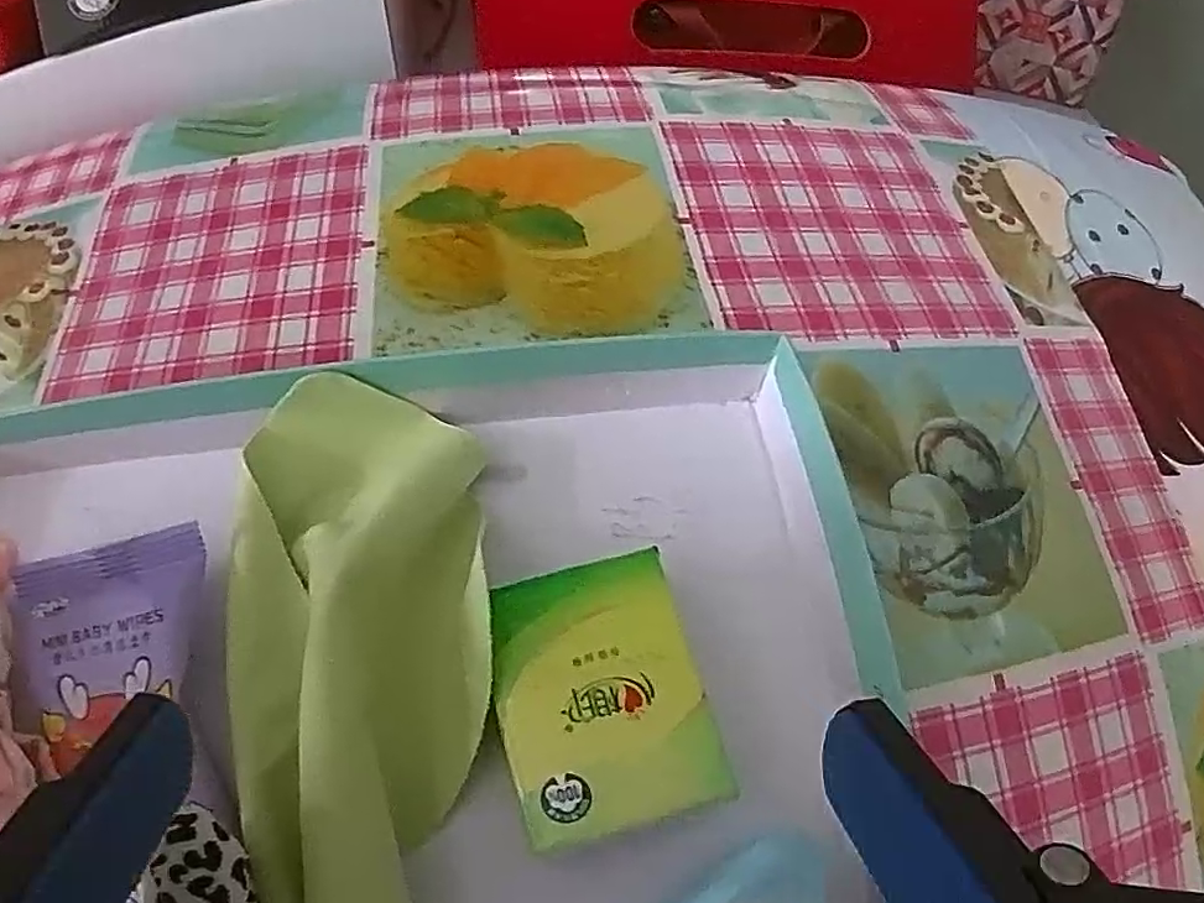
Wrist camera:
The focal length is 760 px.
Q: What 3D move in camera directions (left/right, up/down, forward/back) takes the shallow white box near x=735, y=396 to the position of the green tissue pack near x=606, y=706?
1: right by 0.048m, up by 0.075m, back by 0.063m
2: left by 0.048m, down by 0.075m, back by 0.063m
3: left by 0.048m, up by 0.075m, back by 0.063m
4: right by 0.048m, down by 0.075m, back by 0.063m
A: 2
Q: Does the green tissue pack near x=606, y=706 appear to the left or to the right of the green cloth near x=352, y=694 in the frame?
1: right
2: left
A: 1
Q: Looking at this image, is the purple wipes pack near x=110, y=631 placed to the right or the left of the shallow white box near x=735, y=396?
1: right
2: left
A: 2
